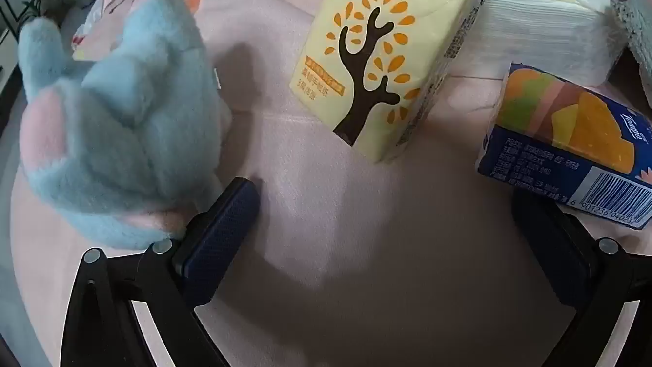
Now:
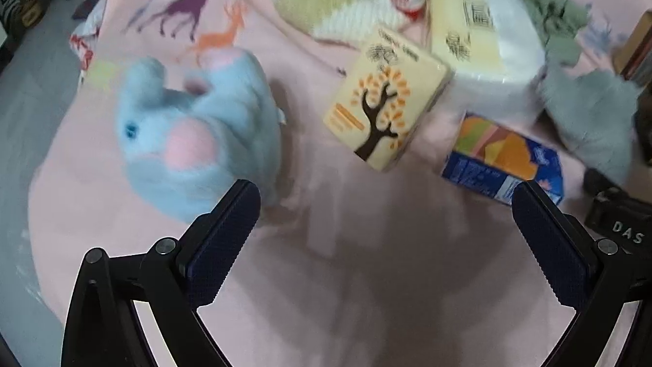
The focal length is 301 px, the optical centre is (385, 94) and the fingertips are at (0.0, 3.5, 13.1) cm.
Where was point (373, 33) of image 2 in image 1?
out of view
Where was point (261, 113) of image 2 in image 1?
[174, 74]
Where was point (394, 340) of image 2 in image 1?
out of view
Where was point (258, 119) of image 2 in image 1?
[165, 83]
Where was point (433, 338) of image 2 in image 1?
out of view
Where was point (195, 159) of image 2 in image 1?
[38, 152]
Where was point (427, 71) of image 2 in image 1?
out of view
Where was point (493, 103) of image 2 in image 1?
[552, 45]
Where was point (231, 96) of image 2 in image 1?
[127, 52]
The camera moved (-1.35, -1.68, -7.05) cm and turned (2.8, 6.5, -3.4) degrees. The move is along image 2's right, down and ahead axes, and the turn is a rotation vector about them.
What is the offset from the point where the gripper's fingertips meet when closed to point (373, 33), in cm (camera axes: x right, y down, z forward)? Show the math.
In image 1: out of view, so can't triangulate
Depth by eye ≈ 17.1 cm
Right of the camera = (x − centre x) × depth ÷ focal length = (373 − 385) × 17.1 ÷ 301 = -0.7 cm
Down from the camera = (y − centre y) × depth ÷ focal length = (33 − 94) × 17.1 ÷ 301 = -3.5 cm
Offset = (right, down, depth) − fingertips = (-0.7, -3.5, 17.1) − (0.0, 3.5, 13.1) = (-0.7, -7.0, 4.0) cm
Would the fingertips close on that exact spot? no
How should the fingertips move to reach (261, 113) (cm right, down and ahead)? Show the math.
In image 1: (174, 74)
Lens distortion: too large to triangulate
Depth by eye ≈ 14.3 cm
Right of the camera ≈ -6.2 cm
Down from the camera ≈ 1.0 cm
Offset = (right, down, depth) − fingertips = (-6.2, 1.0, 14.3) − (0.0, 3.5, 13.1) = (-6.2, -2.5, 1.2) cm
Would the fingertips close on that exact spot? no
